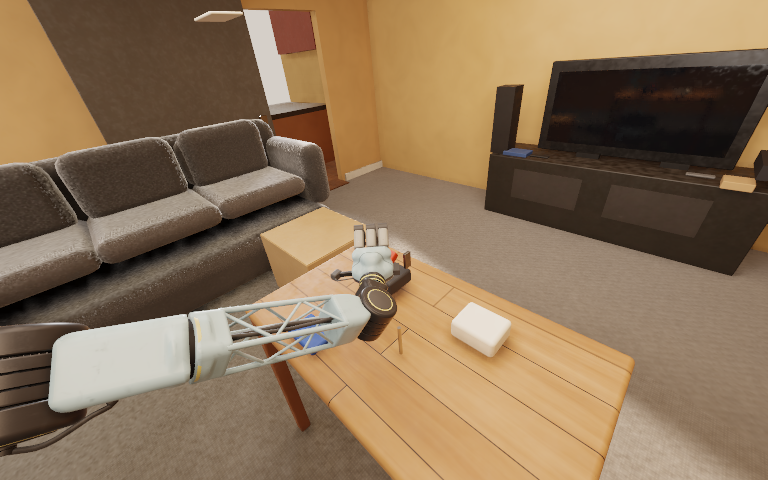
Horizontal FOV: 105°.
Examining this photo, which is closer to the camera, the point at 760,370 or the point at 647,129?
the point at 760,370

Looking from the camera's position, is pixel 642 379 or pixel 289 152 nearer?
pixel 642 379

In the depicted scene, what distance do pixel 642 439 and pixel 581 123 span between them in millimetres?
2301

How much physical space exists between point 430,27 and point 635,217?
109.84 inches

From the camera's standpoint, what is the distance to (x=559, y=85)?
2.513 metres

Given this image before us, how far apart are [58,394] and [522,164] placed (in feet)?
9.877

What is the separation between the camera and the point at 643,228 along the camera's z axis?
7.455 feet

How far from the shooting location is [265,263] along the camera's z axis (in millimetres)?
2415

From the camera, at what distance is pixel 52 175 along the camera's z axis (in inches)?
78.37

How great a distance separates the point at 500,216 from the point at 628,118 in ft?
4.063

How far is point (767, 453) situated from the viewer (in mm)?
1187

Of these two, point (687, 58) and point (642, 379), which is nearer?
point (642, 379)

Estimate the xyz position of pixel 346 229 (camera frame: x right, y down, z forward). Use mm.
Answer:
(-262, -73, 2071)

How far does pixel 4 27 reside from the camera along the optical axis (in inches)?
76.26

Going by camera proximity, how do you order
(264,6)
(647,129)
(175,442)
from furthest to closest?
(264,6) → (647,129) → (175,442)

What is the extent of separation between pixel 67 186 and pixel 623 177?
3.930 meters

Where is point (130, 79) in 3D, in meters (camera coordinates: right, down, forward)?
(-1.989, -1.259, 2.323)

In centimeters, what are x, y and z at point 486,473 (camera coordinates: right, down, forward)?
(19.6, 44.7, 56.7)

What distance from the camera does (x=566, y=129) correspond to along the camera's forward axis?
8.570 feet

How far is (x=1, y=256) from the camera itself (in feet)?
5.645

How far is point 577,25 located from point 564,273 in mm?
2034

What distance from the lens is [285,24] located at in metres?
4.898

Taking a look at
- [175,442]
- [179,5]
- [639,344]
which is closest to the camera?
[175,442]
